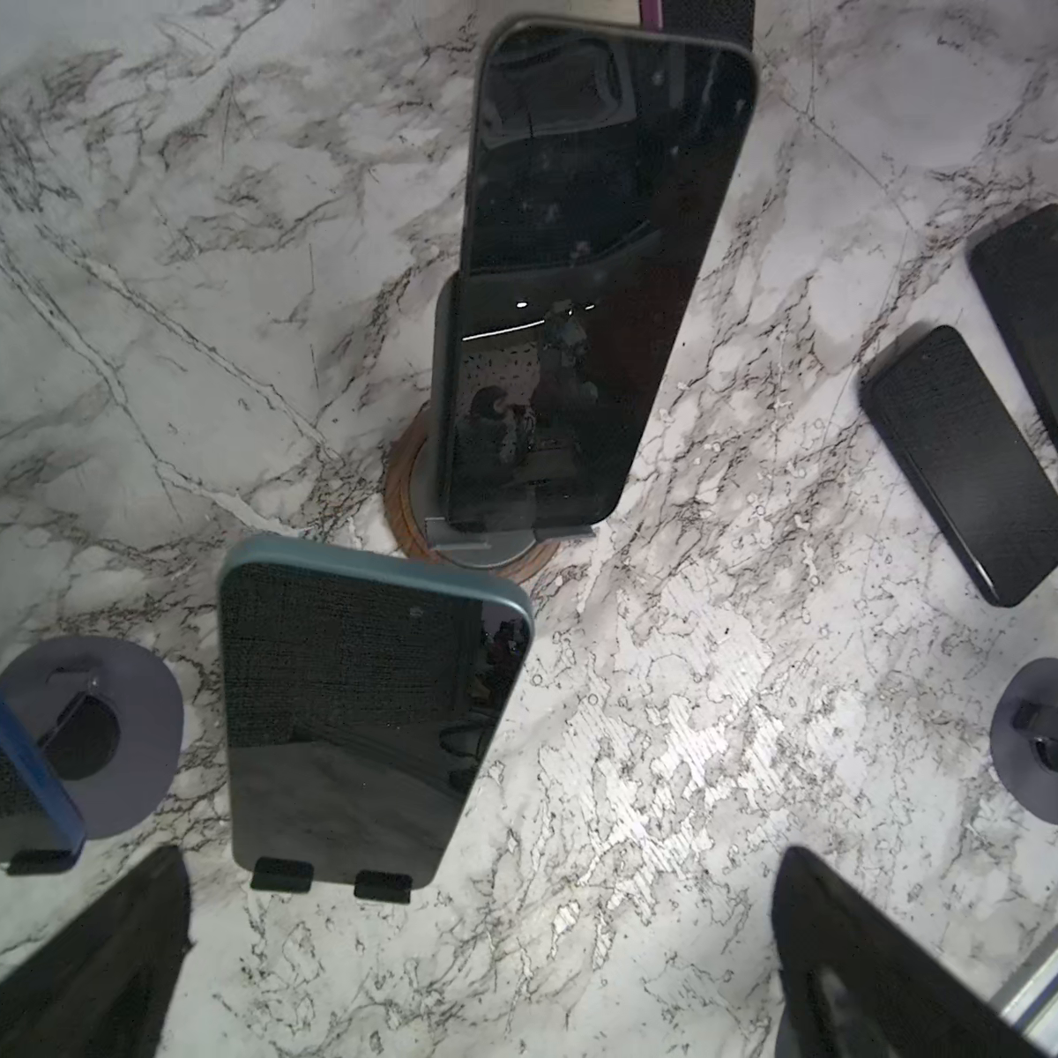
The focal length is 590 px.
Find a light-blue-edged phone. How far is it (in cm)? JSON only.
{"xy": [373, 648], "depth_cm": 13.4}
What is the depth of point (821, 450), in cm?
32.8
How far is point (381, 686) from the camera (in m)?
0.142
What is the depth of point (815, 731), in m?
0.314
